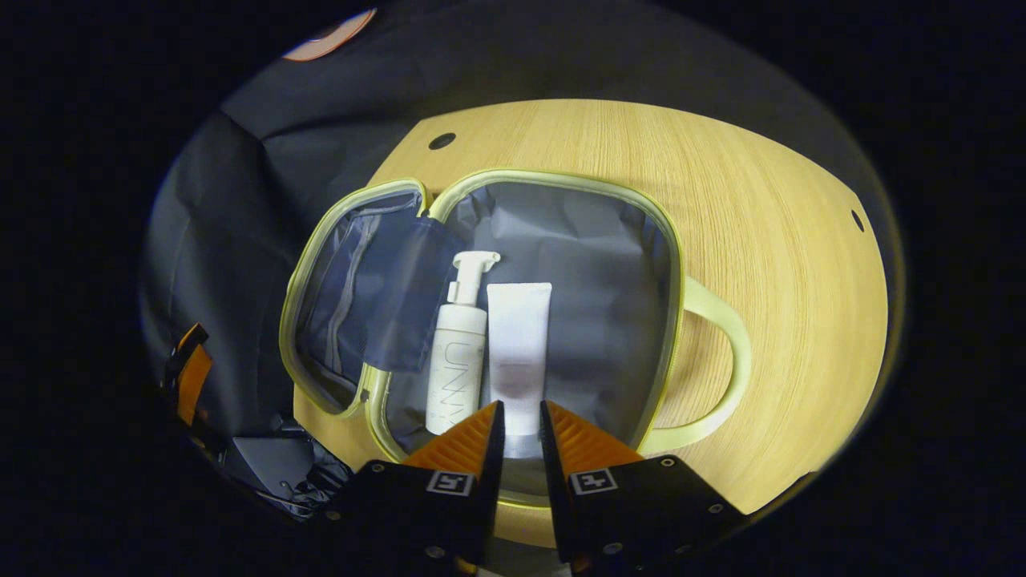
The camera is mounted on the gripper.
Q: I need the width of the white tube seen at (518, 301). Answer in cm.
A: 4.6 centimeters
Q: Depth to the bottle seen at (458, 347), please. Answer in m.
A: 0.193 meters
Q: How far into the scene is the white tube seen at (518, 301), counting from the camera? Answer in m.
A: 0.222 meters
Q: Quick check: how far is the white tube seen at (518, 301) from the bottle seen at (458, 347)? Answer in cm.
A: 6.8 centimeters
